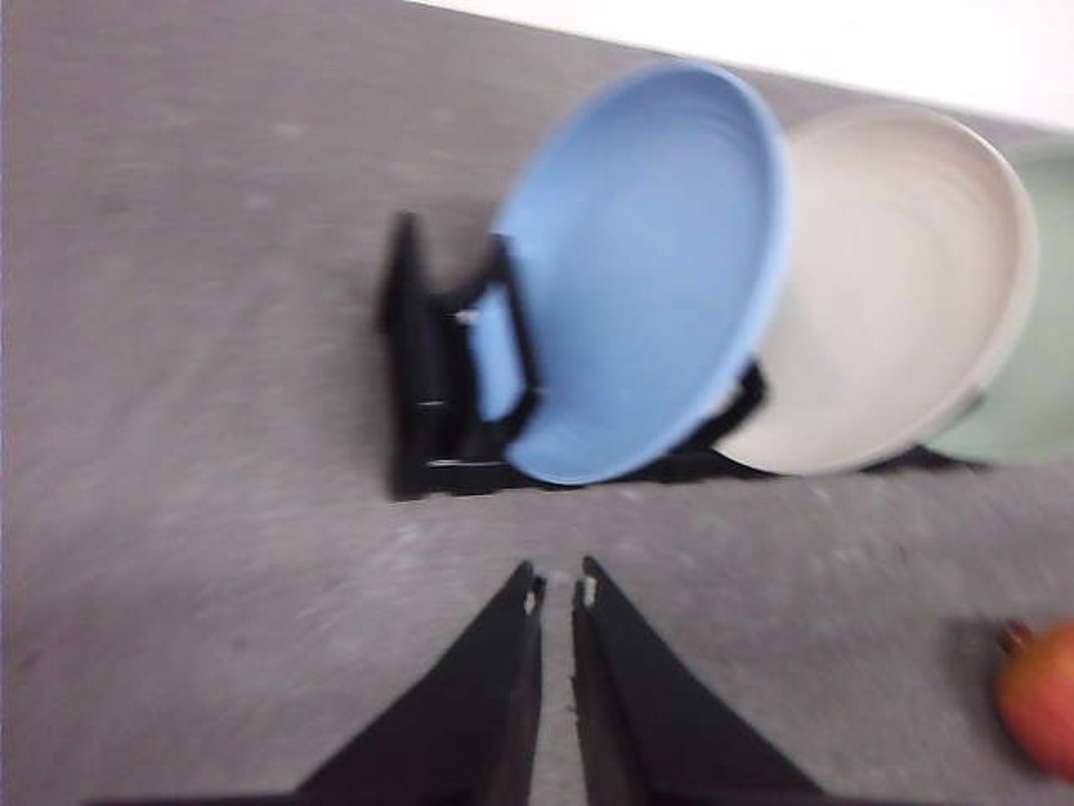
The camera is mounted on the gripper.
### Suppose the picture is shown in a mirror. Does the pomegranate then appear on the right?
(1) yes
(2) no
2

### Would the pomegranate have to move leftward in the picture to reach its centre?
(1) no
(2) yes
2

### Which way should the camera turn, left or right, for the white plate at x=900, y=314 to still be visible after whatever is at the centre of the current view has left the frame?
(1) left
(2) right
2

